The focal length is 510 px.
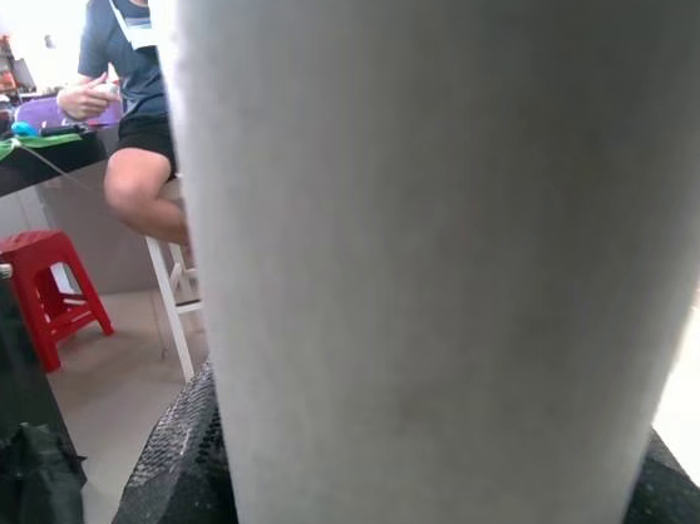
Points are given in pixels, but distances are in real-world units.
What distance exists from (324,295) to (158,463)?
0.032m

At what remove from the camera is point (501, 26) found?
0.140ft

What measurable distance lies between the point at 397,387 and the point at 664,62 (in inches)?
1.53

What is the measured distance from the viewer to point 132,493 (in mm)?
61

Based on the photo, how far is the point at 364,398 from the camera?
5.4 cm

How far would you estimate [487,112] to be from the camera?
4.4 cm

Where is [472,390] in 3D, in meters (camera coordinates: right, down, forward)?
(0.013, 0.013, 0.053)

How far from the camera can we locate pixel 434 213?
0.047 meters

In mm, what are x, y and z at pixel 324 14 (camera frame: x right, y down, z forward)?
(-2, -21, 43)

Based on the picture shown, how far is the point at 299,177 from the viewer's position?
0.048 m

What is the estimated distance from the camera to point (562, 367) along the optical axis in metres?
0.053

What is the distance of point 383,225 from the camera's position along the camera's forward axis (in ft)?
0.156

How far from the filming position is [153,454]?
64 mm

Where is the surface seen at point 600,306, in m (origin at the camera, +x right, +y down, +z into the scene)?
(0.025, 0.004, 0.051)

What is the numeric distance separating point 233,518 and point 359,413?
0.023 metres

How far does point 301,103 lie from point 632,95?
29 millimetres

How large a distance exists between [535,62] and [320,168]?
2.1 centimetres

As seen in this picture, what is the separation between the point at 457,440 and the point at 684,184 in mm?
34
